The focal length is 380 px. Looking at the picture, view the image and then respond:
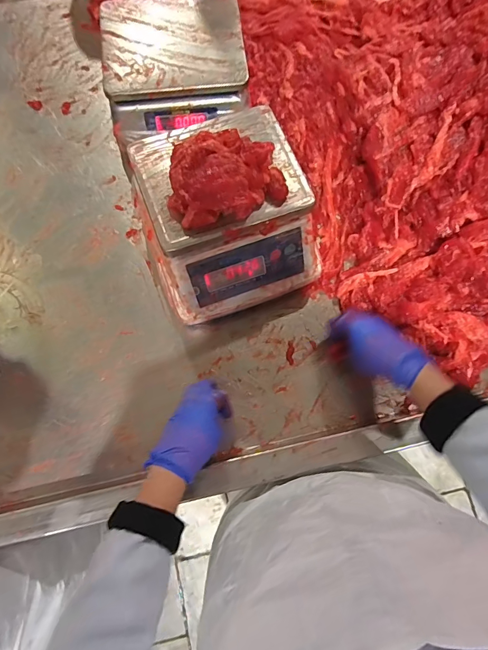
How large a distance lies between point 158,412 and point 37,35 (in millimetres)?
759

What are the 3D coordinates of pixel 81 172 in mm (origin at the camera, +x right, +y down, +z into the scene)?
(-288, -270, 671)

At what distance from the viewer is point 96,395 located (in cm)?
55.4

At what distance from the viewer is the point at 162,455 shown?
0.44m

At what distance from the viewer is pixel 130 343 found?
1.901ft

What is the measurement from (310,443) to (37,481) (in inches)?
14.96

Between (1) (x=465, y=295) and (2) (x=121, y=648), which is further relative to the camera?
(1) (x=465, y=295)

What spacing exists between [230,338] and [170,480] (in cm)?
22.5

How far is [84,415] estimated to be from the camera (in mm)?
548

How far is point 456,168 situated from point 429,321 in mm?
227

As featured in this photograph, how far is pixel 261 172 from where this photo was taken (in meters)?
0.47

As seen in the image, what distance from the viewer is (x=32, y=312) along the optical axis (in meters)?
0.60

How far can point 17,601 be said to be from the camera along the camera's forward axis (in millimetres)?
486

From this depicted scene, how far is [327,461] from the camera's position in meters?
0.50

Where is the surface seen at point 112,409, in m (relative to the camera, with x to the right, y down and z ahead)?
(-0.191, 0.123, 0.552)

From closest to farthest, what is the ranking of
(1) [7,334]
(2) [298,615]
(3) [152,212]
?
(2) [298,615], (3) [152,212], (1) [7,334]

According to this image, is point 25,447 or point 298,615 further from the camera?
point 25,447

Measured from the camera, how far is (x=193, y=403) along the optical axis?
0.48 m

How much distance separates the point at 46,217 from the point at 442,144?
0.64 metres

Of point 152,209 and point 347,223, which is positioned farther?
point 347,223

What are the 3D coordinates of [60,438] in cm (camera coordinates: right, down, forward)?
(-26.1, 16.2, 54.1)

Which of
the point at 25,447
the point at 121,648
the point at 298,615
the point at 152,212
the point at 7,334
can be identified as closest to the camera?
the point at 298,615

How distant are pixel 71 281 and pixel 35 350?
0.12 meters
